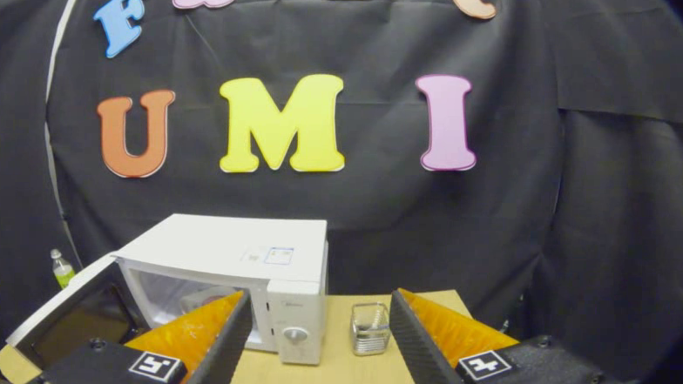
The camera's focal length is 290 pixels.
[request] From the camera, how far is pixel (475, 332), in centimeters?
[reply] 9.1
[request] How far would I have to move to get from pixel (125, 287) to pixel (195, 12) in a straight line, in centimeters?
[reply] 90.7
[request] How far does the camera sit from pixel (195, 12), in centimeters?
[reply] 62.2
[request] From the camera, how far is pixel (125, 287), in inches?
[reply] 16.1
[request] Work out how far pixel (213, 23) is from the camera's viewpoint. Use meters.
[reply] 0.641
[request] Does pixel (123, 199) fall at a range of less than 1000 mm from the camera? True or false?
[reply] true
